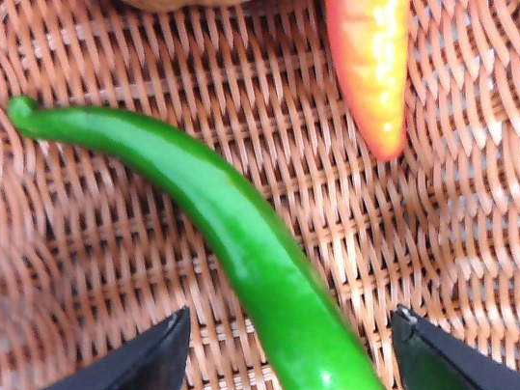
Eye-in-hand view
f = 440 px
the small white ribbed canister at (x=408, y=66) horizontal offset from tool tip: No small white ribbed canister in view
pepper position in the image: (x=265, y=275)
